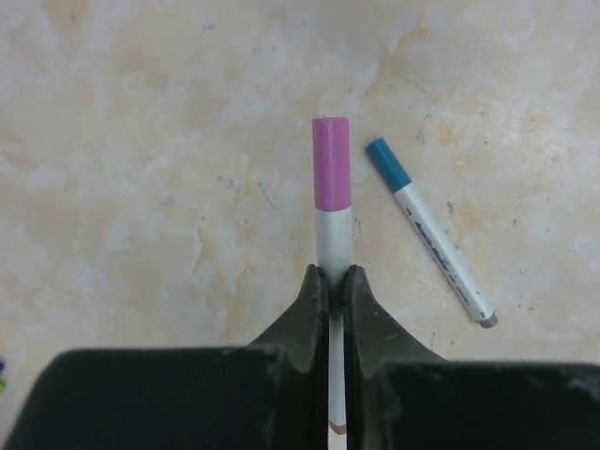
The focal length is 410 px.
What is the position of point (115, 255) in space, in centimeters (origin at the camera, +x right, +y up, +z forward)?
(-11.1, -1.8, 25.6)

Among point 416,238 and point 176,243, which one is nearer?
point 416,238

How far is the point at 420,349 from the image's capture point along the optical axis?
0.076m

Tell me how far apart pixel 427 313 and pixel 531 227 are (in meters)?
0.077

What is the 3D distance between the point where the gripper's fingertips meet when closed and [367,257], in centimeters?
8.8

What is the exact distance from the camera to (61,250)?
0.261m

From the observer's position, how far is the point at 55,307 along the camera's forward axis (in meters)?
0.263

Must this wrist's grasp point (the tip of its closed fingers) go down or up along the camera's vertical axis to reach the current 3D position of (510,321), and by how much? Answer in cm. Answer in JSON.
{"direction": "down", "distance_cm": 3.6}

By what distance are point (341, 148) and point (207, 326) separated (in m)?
0.162

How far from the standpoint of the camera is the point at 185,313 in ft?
0.824

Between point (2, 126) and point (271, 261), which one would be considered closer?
point (271, 261)

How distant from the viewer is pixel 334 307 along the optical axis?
102 millimetres

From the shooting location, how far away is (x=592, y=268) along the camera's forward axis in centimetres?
21.4

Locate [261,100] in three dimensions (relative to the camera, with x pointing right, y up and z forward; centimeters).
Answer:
(-2.2, 7.2, 23.9)

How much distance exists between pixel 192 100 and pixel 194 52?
28 mm

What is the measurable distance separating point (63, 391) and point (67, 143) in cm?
26.2

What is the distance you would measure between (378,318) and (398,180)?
0.138m

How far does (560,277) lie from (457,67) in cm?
13.4

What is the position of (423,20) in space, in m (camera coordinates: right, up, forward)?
(0.070, 0.116, 0.223)

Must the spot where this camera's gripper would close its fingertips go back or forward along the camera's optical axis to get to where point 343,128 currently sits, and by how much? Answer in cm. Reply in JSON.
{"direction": "back", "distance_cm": 1.9}

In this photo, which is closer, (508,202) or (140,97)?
(508,202)

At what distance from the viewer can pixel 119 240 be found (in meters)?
0.255

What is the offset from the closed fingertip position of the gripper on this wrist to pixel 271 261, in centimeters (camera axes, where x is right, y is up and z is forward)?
(-3.1, -0.2, 9.3)

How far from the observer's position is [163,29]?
246 millimetres

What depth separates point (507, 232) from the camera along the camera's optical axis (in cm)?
22.1
